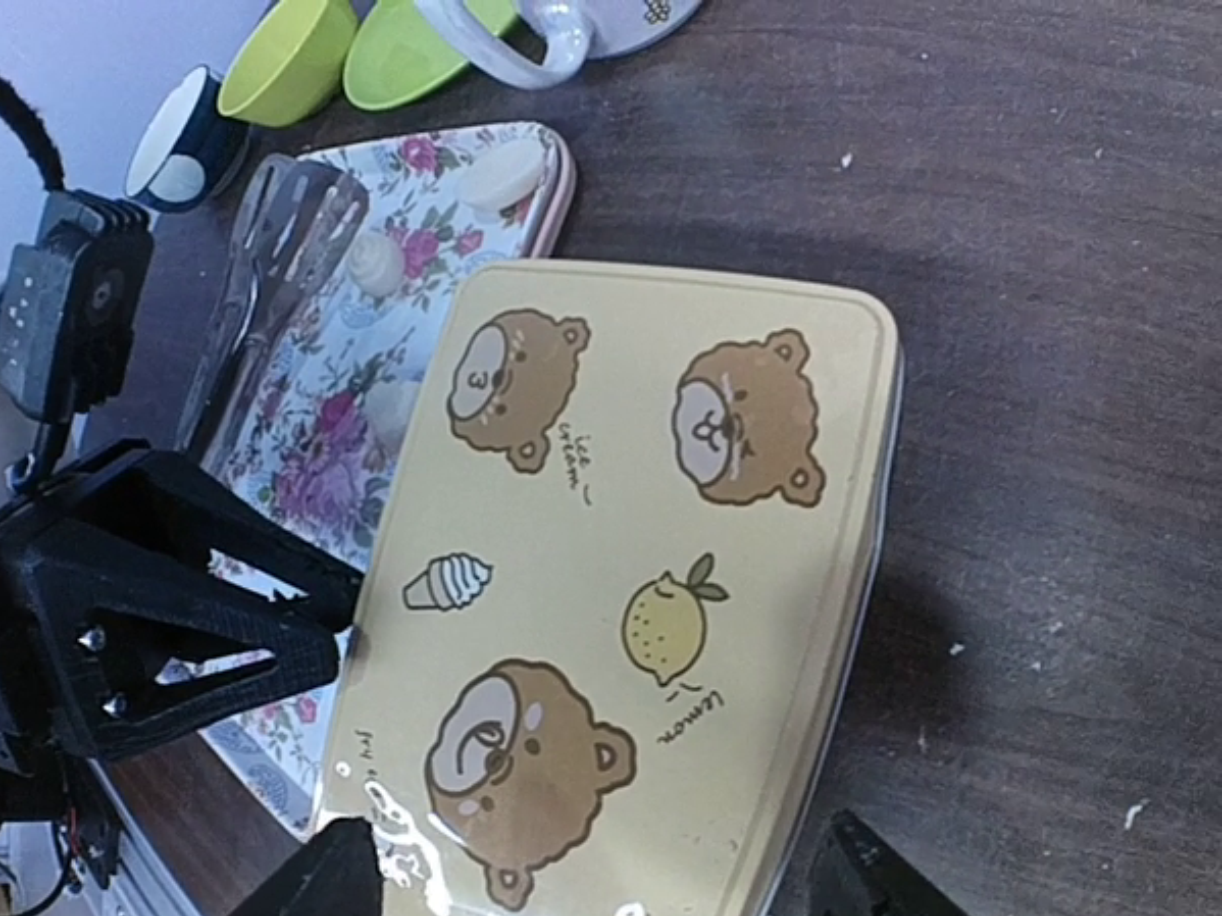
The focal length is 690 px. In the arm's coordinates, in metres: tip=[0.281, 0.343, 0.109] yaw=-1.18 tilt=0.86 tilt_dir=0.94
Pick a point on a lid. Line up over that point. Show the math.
Lid: at (613, 600)
Where the gripper would land: (696, 810)
Offset right in the picture ≈ -0.018 m
Offset up in the picture ≈ 0.043 m
Picture right, in the arm's axes = (cos(yaw), sin(yaw)) = (cos(-1.18), sin(-1.18)) = (0.381, -0.925)
Picture up, in the arm's axes = (-sin(yaw), cos(yaw)) = (0.925, 0.381)
Move = offset right × picture right + offset up × picture up = -0.018 × (0.381, -0.925) + 0.043 × (0.925, 0.381) = (0.033, 0.033) m
New position = tip + move = (0.281, 0.343) + (0.033, 0.033) = (0.314, 0.376) m
Length of the move = √(0.033² + 0.033²) = 0.047 m
Lined up to begin with (within 0.02 m)? 0.047 ≥ 0.02, so no
